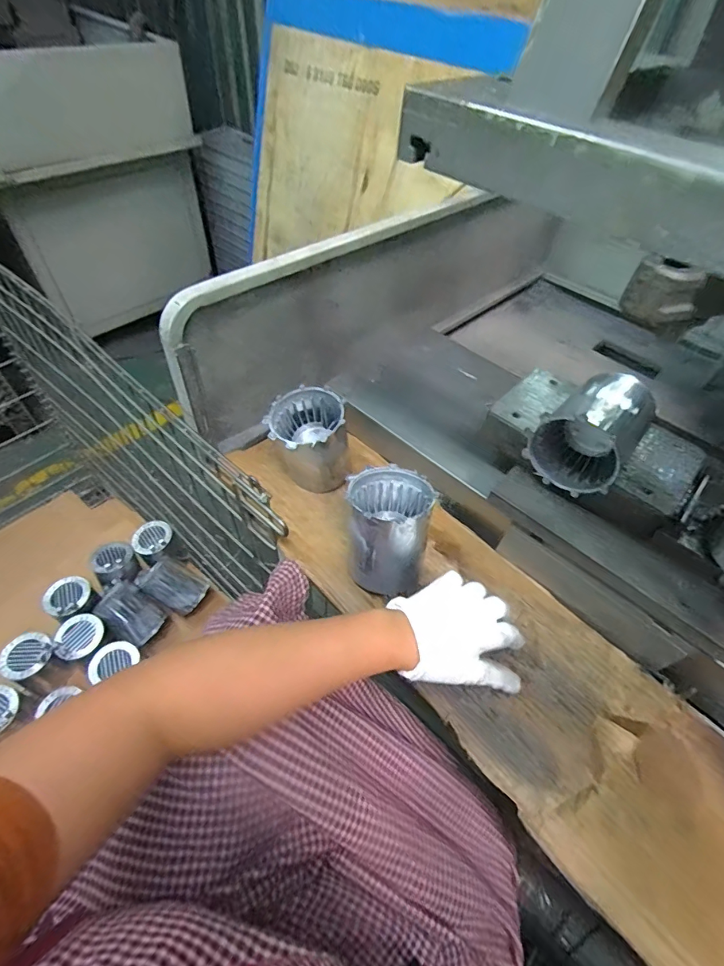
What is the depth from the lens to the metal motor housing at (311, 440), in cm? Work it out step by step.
Opposite edges: (311, 386), (311, 492)
Real size across the view ≈ 14.0 cm
Size in pixels = 492 - 386 = 106 px
Focal length ≈ 440 px
Distance from the camera = focal length × real size / size in pixels = 440 × 14.0 / 106 = 58.1 cm
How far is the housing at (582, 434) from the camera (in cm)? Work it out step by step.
Opposite edges: (631, 374), (556, 488)
Real size across the view ≈ 15.0 cm
Size in pixels = √((631 - 556)² + (488 - 374)²) = 136 px
Distance from the camera = focal length × real size / size in pixels = 440 × 15.0 / 136 = 48.5 cm
